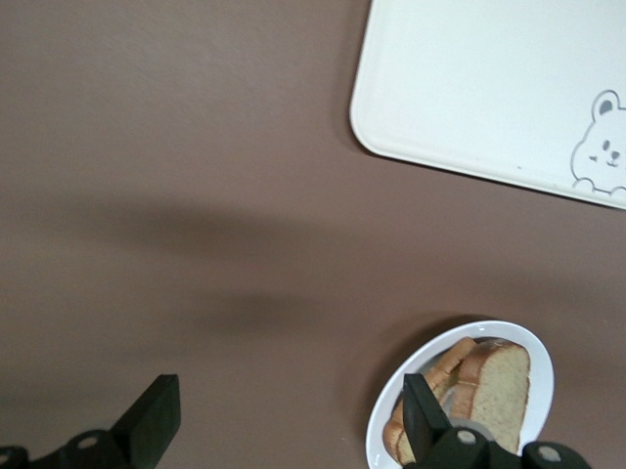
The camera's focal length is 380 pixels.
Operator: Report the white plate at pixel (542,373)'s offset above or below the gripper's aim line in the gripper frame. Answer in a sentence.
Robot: The up/down offset of the white plate at pixel (542,373) from the tool axis, in the gripper's own frame, is 0.100 meters down.
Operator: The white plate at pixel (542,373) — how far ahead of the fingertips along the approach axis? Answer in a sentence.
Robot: Counting only the direction the gripper points, the white plate at pixel (542,373) is ahead of the jaw tips by 0.223 meters.
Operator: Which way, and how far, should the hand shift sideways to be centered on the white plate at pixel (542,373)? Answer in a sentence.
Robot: The side-to-side move that centers the gripper on the white plate at pixel (542,373) is 0.248 meters to the right.
